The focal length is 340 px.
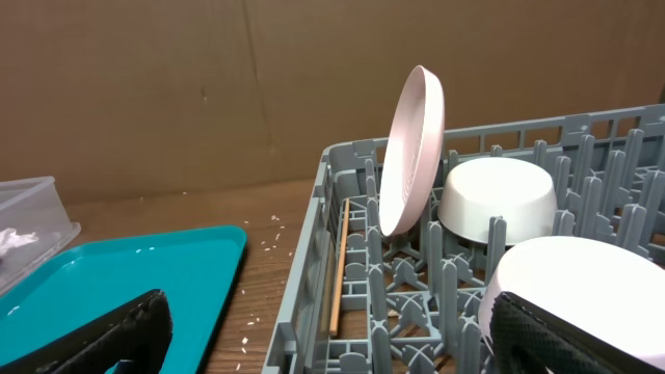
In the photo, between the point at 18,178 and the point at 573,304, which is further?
the point at 18,178

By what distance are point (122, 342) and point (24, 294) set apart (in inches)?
20.21

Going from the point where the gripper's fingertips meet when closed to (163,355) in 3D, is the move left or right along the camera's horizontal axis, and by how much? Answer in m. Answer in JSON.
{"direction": "left", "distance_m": 0.046}

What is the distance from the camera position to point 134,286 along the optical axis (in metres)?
0.42

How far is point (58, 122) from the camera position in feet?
2.10

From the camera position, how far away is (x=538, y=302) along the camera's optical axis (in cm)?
19.4

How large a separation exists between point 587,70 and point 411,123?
356 millimetres

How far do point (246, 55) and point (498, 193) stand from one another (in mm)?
445

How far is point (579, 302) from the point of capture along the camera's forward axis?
0.19 meters

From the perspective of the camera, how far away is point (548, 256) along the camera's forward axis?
0.23m

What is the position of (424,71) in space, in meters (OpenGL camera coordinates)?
(0.089, 0.108, -0.315)

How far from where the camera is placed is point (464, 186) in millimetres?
333

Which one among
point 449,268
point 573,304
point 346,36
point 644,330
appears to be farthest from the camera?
point 346,36

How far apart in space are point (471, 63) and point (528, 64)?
0.302 feet

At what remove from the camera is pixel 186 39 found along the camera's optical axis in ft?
1.82

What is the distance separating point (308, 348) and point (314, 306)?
0.03m

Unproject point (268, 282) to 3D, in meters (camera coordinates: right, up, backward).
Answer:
(-0.071, -0.112, -0.391)

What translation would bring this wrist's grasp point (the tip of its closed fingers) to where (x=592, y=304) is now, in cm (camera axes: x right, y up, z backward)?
(14.8, -3.2, -9.2)

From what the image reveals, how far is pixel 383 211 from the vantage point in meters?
0.41

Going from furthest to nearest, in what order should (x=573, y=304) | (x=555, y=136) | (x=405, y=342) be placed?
1. (x=555, y=136)
2. (x=405, y=342)
3. (x=573, y=304)

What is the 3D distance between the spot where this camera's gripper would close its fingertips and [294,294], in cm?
13.1

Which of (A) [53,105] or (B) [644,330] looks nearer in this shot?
(B) [644,330]

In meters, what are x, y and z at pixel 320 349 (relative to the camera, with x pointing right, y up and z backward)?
(-0.007, -0.122, -0.249)

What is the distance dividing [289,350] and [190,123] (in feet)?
1.72

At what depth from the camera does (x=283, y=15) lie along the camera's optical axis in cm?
52.9

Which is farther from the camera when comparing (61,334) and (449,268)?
(61,334)

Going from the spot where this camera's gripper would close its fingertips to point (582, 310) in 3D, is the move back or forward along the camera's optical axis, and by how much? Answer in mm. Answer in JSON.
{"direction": "forward", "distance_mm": 90}
